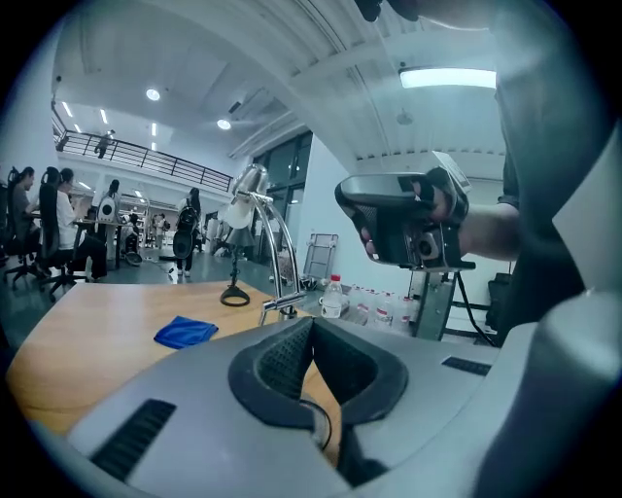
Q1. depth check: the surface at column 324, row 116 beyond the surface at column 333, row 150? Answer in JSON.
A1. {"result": false}

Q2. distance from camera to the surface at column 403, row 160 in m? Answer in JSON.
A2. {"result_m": 2.15}

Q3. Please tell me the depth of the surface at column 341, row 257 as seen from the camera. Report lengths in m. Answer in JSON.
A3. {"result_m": 2.75}

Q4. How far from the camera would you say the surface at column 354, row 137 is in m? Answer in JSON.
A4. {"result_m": 1.96}

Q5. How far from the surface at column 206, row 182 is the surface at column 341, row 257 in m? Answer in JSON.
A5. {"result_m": 5.67}

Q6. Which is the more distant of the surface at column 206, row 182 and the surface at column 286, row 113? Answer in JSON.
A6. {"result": "surface at column 206, row 182"}

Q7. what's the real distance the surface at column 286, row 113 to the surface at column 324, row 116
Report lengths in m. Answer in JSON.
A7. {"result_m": 3.00}

